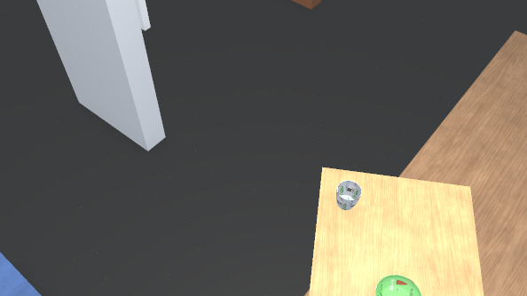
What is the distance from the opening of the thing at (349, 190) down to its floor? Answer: roughly 4.9 cm
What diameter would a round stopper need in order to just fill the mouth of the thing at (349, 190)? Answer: roughly 5.4 cm
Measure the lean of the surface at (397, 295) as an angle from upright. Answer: roughly 90°
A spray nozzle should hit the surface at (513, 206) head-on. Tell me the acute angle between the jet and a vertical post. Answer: roughly 0°
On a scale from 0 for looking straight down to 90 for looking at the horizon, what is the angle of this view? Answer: roughly 40°
